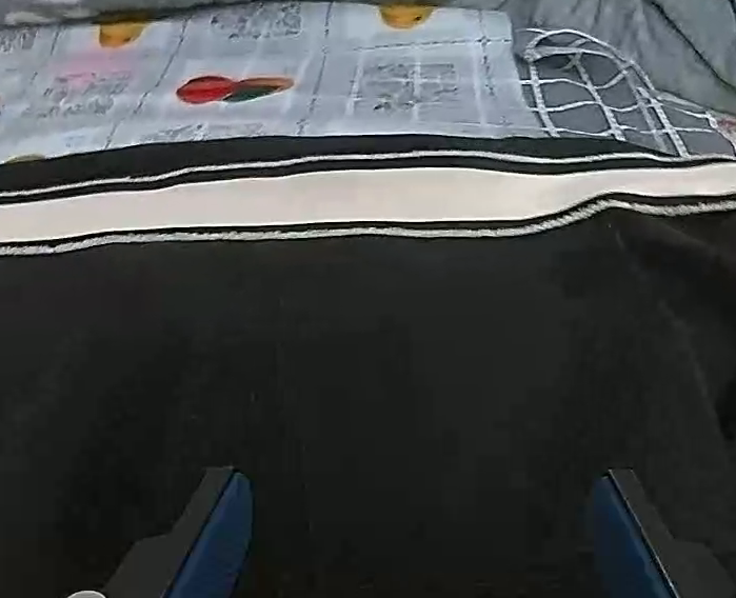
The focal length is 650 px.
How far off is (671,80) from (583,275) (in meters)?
0.298

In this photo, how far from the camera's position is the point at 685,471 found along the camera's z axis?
0.169 meters

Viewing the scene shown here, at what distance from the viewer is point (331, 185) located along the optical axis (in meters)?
0.284

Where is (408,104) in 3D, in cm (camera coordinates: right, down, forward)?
(2.5, -12.8, 41.5)

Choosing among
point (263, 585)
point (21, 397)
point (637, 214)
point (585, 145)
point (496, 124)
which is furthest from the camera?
point (496, 124)

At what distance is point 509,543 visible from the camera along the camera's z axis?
16.5 centimetres

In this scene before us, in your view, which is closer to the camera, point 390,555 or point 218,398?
point 390,555

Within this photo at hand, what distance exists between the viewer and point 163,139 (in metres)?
0.369

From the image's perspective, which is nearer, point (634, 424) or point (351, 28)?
point (634, 424)

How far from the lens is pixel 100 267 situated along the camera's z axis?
25.9 cm

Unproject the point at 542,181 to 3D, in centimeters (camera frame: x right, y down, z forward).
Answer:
(7.5, -5.1, 27.2)

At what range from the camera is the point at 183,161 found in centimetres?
30.1

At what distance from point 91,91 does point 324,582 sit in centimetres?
41.9

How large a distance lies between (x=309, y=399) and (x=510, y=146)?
160 mm

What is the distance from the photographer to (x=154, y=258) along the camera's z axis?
26.2 centimetres

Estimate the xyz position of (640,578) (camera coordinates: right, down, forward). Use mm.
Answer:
(39, 40, 81)

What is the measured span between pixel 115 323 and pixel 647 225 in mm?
207

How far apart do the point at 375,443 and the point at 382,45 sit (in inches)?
14.36

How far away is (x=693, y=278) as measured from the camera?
8.44 inches

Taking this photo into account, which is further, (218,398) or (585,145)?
(585,145)

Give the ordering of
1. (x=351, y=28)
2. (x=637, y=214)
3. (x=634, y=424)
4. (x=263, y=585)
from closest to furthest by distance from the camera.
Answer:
(x=263, y=585) → (x=634, y=424) → (x=637, y=214) → (x=351, y=28)

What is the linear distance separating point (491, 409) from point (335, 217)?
11.5cm

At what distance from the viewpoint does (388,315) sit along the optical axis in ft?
0.746
